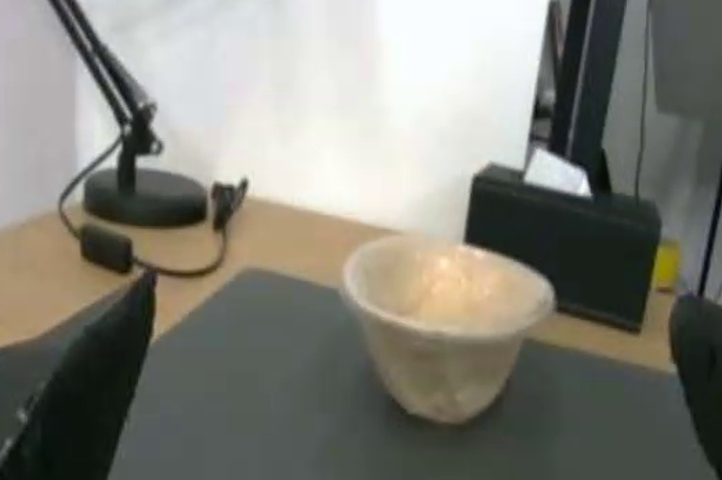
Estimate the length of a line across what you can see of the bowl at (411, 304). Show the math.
Real size: about 13.1 cm
Edge pixels: (346, 263), (512, 367)
Size in pixels = sqrt((512 - 346)^2 + (367 - 263)^2) = 196 px
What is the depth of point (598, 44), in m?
0.944
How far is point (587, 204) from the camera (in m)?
0.713
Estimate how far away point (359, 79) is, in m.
0.909
